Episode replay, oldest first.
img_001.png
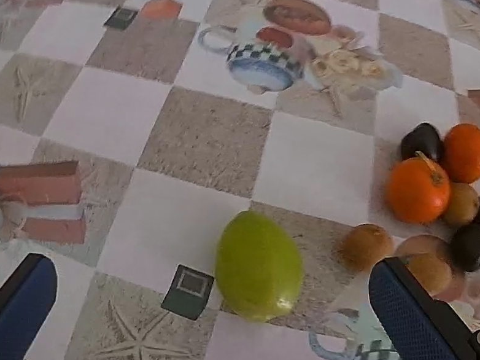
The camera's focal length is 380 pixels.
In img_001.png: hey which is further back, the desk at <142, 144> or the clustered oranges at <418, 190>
Farther: the desk
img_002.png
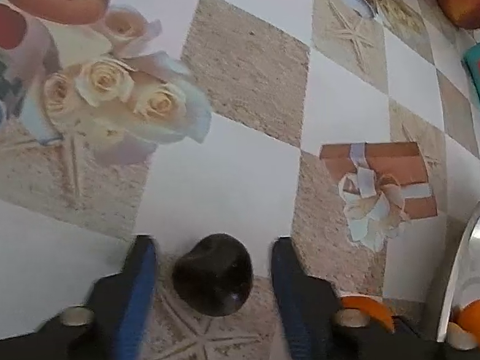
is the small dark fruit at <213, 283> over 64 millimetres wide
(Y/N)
N
